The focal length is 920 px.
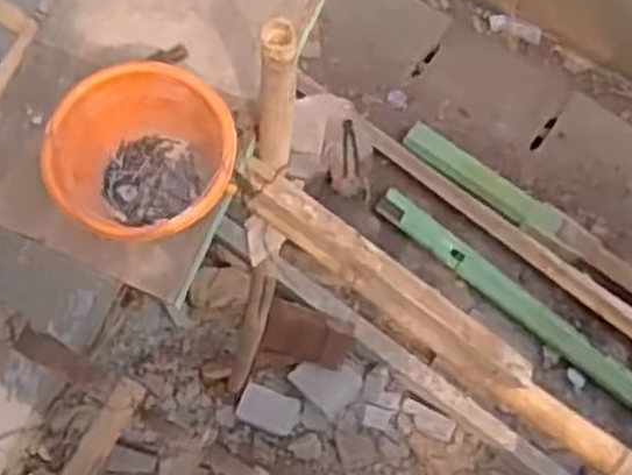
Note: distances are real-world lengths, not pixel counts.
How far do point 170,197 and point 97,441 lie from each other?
83.6 centimetres

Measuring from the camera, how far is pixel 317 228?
149.6cm

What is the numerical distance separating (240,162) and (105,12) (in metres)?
0.338

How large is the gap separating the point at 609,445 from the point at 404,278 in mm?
405

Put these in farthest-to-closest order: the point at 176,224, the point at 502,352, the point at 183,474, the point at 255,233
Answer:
the point at 183,474 → the point at 255,233 → the point at 502,352 → the point at 176,224

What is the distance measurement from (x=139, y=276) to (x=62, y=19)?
0.457 metres

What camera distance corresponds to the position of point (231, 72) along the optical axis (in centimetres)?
151.6

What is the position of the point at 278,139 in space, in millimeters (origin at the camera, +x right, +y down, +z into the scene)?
(-59, -155, 1443)

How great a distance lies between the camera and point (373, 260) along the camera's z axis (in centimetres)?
147.4

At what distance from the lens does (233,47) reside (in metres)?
1.543

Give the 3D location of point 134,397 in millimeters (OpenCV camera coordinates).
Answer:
(-418, 368, 2111)

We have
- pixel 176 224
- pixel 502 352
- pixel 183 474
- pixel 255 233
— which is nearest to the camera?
pixel 176 224

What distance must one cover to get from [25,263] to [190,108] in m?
1.545

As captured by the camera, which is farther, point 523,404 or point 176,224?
point 523,404

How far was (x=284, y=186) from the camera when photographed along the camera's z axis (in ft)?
4.961

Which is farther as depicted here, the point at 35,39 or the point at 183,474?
the point at 183,474

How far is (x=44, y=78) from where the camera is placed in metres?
1.498

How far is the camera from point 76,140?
1330 mm

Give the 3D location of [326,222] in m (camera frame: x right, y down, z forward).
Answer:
(0.017, -0.024, 1.497)

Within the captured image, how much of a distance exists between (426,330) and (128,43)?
0.684 m

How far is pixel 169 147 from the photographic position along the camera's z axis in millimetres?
1463

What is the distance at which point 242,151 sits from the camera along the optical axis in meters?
1.500

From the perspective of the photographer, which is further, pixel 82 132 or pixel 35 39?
pixel 35 39
